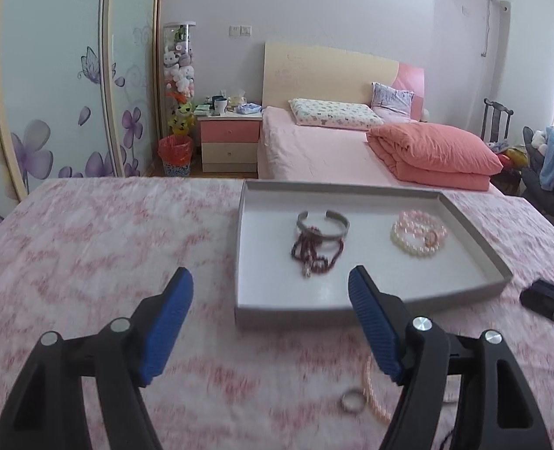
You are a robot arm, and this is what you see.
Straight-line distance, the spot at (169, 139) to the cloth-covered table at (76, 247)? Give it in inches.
71.8 inches

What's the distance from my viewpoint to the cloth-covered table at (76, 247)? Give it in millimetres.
266 millimetres

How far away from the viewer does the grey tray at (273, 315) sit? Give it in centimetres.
20.3 centimetres

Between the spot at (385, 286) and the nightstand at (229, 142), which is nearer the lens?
the spot at (385, 286)

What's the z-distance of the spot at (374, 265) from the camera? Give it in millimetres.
293 millimetres

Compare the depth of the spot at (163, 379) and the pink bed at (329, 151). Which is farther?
the pink bed at (329, 151)

